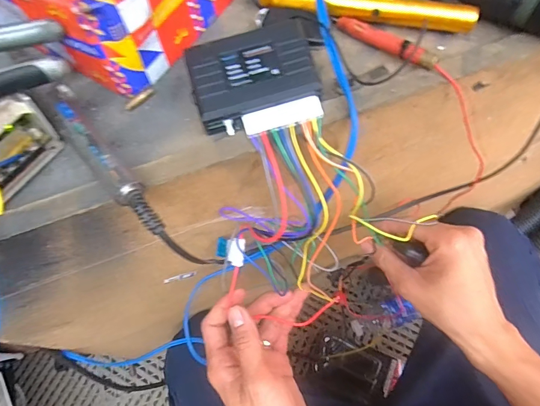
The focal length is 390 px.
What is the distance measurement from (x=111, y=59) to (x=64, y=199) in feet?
0.327

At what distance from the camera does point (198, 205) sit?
309 millimetres

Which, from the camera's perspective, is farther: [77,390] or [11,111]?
[77,390]

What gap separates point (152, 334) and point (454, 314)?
47.8 cm

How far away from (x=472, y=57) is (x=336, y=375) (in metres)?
0.693

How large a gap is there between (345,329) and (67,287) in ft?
2.050

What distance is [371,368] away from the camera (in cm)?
80.0

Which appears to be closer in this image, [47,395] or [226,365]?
[226,365]

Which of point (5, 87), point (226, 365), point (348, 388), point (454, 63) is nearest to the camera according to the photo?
point (5, 87)

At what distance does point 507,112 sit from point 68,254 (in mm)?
403

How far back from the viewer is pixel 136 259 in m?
0.351

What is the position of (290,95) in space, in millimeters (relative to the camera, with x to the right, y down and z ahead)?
(14, -73, 263)

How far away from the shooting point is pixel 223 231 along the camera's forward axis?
0.371 meters

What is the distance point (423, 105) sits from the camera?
0.978 feet

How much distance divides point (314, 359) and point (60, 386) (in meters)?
0.549

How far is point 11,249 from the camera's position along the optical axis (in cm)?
26.3

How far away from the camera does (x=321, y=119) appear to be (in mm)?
267

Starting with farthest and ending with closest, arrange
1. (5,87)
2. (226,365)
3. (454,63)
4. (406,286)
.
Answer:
(406,286), (226,365), (454,63), (5,87)

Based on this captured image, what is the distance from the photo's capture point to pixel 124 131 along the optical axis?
0.939 ft

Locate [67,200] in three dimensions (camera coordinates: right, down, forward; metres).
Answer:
(-0.135, -0.001, 0.259)

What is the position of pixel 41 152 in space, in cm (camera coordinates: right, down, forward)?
(-15.7, -3.5, 26.7)

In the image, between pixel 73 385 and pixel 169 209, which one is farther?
pixel 73 385

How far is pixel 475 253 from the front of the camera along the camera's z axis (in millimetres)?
358
